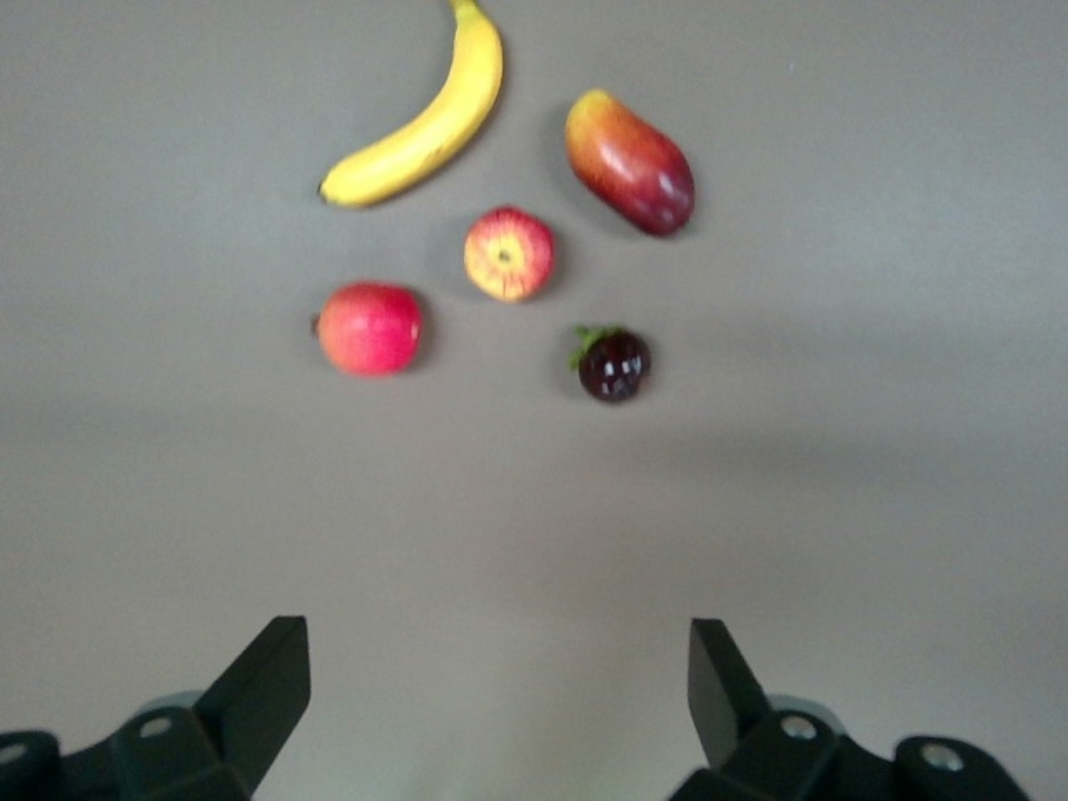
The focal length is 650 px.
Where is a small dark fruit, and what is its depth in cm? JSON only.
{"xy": [613, 361], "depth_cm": 50.2}
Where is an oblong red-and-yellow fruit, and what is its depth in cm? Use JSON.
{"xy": [628, 162], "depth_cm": 46.4}
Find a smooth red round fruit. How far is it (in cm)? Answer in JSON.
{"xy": [367, 329], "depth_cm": 48.9}
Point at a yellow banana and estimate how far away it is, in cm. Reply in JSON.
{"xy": [418, 134], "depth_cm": 48.6}
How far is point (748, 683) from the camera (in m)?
0.120
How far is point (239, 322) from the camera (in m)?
0.561
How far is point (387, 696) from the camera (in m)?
0.640
